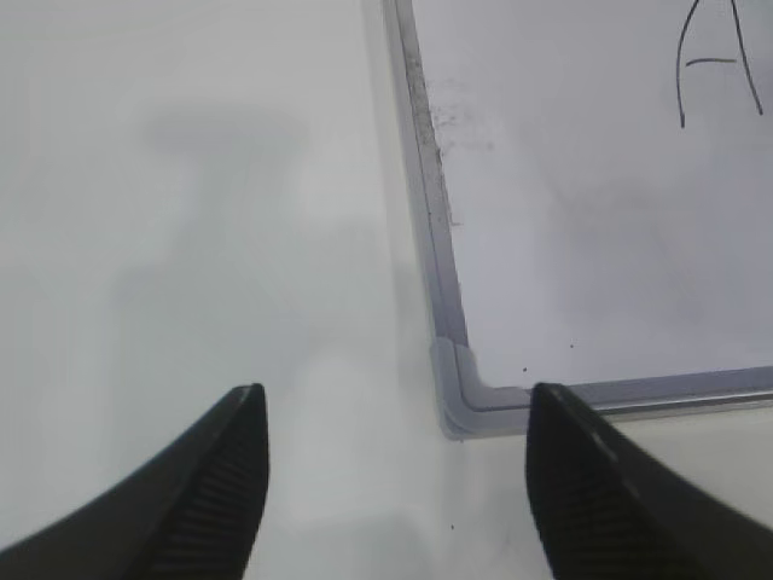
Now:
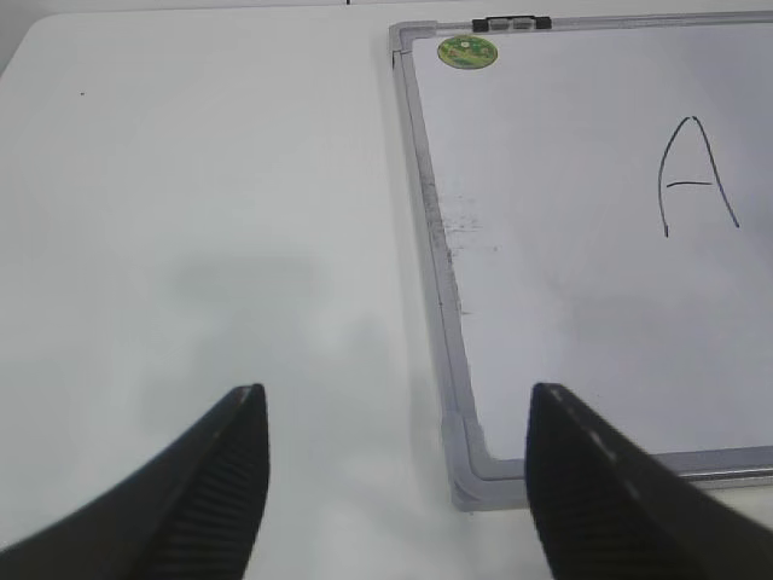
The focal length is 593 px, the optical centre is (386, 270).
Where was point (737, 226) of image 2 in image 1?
[760, 113]
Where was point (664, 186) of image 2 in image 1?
[683, 65]
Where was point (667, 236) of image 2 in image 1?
[682, 126]
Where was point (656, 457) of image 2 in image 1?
[655, 379]
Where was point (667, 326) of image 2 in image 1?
[676, 234]
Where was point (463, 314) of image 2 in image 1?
[453, 226]
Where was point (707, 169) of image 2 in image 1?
[732, 43]
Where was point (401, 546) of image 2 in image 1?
[388, 478]
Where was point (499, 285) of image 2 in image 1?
[493, 190]
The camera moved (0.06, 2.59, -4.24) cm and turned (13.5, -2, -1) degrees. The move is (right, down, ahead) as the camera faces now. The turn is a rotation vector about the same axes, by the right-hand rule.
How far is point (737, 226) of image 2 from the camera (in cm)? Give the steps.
Match in image 1: (760, 113)
Lens distortion: small
Without the rotation = (760, 113) rotated by (-13.5, 2, 1) degrees = (778, 261)
Parallax in x = 778 - 737 = 41 px
Pixels from centre = 778 - 386 = 392 px
Depth = (focal length · move right - pixels from centre · move ahead) / parallax = (593 · 0.06 - 392 · (-4.24)) / 41 = (35.58 - (-1662.08)) / 41 = 1697.66 / 41 = 41.4 cm
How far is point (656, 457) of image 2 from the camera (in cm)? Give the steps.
Match in image 1: (655, 379)
Lens distortion: small
Without the rotation = (655, 379) rotated by (-13.5, 2, 1) degrees = (699, 542)
Parallax in y = 542 - 457 = 85 px
Pixels from centre = 542 - 270 = 272 px
Depth = (focal length · move down - pixels from centre · move ahead) / parallax = (593 · 2.59 - 272 · (-4.24)) / 85 = (1535.87 - (-1153.28)) / 85 = 2689.15 / 85 = 31.6 cm
